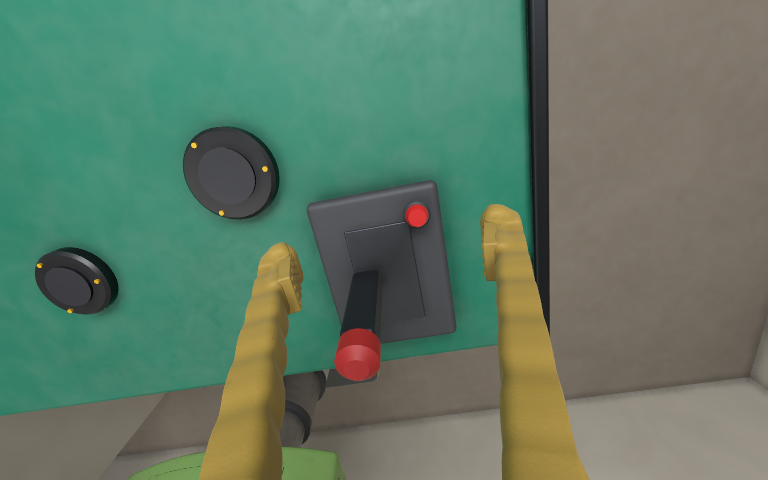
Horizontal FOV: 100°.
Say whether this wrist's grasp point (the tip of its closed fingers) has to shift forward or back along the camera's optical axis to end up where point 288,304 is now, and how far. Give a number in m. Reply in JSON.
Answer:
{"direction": "back", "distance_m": 0.032}

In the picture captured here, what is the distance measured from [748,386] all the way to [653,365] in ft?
1.337

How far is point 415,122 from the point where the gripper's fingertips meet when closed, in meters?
0.242

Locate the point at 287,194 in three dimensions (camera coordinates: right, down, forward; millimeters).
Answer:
(-122, -57, 405)

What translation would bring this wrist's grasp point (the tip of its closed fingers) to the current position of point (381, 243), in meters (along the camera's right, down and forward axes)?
(-0.005, 0.002, 0.220)

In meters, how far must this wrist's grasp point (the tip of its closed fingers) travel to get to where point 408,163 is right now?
0.236

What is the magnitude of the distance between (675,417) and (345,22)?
1894mm

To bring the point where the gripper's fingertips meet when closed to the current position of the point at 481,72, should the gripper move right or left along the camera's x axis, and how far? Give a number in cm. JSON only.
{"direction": "right", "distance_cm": 10.4}

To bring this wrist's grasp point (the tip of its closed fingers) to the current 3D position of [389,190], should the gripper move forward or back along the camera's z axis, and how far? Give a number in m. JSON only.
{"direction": "forward", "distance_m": 0.202}

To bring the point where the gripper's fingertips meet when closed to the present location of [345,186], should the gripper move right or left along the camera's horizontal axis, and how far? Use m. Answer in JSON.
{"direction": "left", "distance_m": 0.050}

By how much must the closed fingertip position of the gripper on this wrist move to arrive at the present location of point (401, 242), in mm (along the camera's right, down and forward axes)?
(19, 1, 219)

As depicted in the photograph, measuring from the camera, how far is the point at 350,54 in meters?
0.345

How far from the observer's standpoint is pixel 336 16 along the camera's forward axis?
332mm

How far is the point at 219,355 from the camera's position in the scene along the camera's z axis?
50.5 centimetres

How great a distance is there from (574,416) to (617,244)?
2.645 ft

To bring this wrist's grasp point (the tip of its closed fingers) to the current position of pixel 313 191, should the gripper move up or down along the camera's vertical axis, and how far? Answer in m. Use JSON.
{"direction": "up", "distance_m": 0.063}

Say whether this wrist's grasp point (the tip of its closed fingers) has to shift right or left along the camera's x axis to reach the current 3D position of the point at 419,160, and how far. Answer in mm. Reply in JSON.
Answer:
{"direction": "right", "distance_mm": 40}

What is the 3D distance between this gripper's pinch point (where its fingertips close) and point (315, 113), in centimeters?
25.7

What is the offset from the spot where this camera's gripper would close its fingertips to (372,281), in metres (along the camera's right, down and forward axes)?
(-0.016, 0.046, 0.201)

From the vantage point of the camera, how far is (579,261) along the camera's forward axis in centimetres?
124.5
